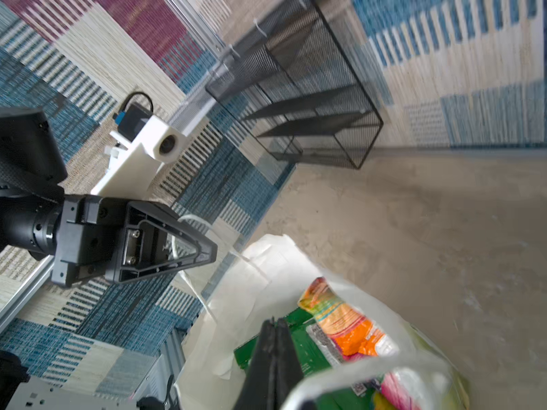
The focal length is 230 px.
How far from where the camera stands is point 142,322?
0.726 meters

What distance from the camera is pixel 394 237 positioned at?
0.446 metres

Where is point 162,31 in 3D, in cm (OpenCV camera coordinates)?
(-30.2, -44.0, 62.1)

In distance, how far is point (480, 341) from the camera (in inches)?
11.61

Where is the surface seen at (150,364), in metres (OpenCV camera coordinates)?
(-0.401, 0.489, 0.761)

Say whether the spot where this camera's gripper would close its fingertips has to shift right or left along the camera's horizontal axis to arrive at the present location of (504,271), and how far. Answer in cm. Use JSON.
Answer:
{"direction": "right", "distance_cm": 31.8}

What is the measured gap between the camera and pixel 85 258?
6.83 inches

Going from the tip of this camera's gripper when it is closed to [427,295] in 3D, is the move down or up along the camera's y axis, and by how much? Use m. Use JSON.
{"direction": "down", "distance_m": 0.082}

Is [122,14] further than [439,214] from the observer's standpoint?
Yes

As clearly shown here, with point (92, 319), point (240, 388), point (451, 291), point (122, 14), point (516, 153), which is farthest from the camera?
point (92, 319)

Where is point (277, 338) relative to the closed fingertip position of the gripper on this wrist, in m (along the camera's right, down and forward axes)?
(0.002, -0.006, -0.014)

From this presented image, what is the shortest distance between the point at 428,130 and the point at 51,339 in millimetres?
1041

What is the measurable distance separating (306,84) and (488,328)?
1.874 ft

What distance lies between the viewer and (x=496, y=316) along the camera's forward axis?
298mm

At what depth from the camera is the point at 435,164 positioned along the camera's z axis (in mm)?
473

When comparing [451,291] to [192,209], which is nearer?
[451,291]

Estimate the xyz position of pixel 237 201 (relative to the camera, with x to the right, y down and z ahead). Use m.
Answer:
(-0.129, -0.014, 0.824)

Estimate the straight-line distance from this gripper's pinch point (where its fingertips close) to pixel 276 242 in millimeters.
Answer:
173

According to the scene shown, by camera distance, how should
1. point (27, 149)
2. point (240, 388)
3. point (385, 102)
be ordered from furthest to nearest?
point (385, 102) > point (240, 388) > point (27, 149)

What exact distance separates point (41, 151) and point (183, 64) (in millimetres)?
574

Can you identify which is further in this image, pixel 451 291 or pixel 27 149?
pixel 451 291

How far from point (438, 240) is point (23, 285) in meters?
0.886

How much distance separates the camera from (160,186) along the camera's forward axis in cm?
68.5

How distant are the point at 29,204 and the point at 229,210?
61.4cm

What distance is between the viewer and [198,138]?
0.719 metres

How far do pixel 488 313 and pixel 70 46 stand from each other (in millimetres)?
919

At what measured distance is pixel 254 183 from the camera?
84.9 centimetres
